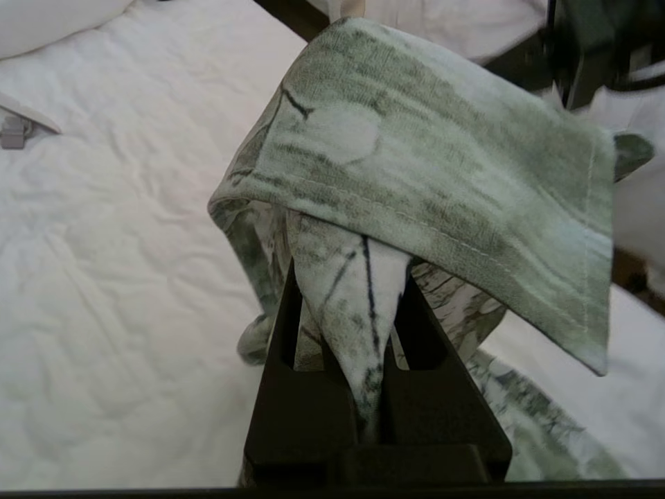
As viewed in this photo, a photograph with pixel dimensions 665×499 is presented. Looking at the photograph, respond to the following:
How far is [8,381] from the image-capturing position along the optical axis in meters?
0.43

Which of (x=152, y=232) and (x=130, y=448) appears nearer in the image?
(x=130, y=448)

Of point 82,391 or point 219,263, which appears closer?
point 82,391

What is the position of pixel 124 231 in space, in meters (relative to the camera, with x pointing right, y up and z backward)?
(-0.270, 0.024, -0.558)

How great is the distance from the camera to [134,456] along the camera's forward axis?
40.5 cm

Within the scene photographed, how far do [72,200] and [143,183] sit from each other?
3.76 inches

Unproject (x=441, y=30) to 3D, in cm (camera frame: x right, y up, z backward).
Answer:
(26.4, 53.6, -111.2)

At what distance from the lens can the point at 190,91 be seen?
0.74 m

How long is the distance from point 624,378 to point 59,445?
618mm

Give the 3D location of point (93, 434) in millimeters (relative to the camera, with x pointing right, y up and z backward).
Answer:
(-230, -179, -409)

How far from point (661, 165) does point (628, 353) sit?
0.60 m

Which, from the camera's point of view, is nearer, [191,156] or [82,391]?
[82,391]

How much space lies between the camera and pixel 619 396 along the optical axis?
20.78 inches

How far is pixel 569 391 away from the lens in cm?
52.4

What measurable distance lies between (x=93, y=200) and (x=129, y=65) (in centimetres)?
32.1

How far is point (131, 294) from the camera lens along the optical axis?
0.51 m

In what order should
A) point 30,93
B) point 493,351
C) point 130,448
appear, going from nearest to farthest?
point 130,448 < point 493,351 < point 30,93

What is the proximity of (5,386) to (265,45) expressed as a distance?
710 mm

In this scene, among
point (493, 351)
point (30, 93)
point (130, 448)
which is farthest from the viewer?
point (30, 93)

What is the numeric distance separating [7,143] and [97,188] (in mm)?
183

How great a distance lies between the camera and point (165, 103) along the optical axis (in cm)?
71.4

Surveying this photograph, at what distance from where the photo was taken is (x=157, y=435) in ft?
1.38

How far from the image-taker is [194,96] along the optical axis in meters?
0.73
